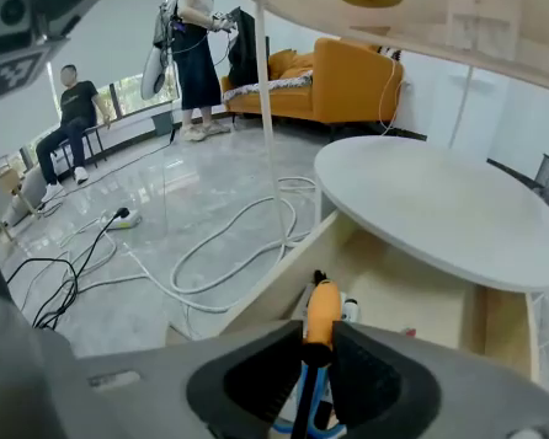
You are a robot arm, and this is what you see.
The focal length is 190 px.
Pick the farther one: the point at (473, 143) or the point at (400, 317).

The point at (473, 143).

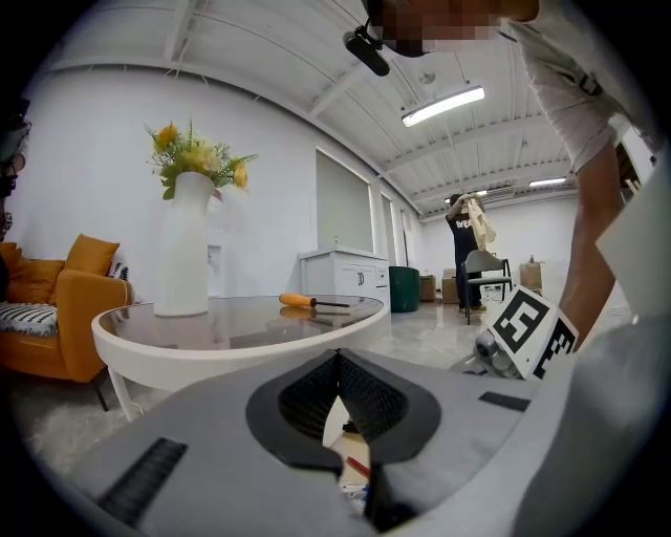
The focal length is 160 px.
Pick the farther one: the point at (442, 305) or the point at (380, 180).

The point at (380, 180).

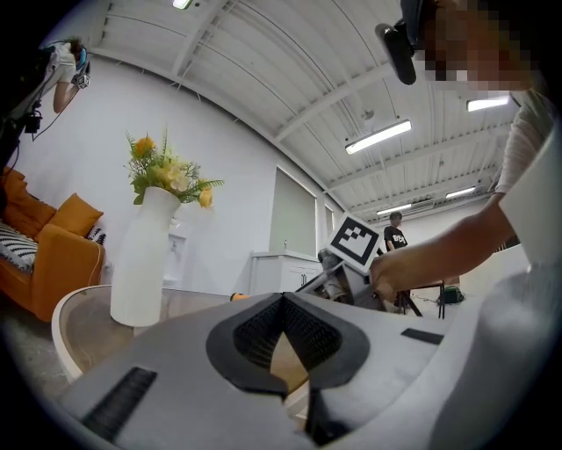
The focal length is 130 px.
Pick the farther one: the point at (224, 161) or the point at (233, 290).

The point at (224, 161).

